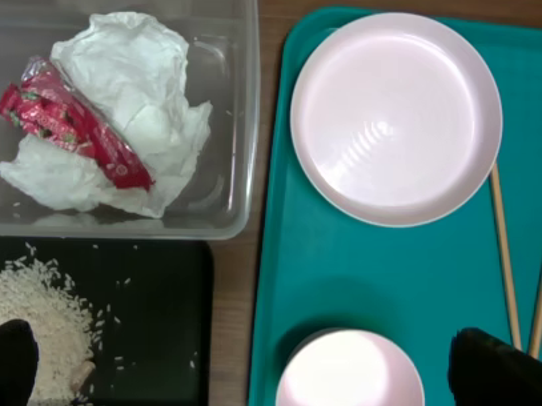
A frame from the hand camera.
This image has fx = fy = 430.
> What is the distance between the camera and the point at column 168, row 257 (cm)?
Approximately 38.2 centimeters.
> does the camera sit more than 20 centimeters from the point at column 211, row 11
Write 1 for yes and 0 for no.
1
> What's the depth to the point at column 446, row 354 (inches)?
16.0 inches or so.
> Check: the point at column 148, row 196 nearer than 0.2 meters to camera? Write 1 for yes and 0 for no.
0
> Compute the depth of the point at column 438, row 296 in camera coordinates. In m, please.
Its depth is about 0.407 meters.
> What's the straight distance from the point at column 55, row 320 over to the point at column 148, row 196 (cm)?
Best guess: 14.1 centimeters.
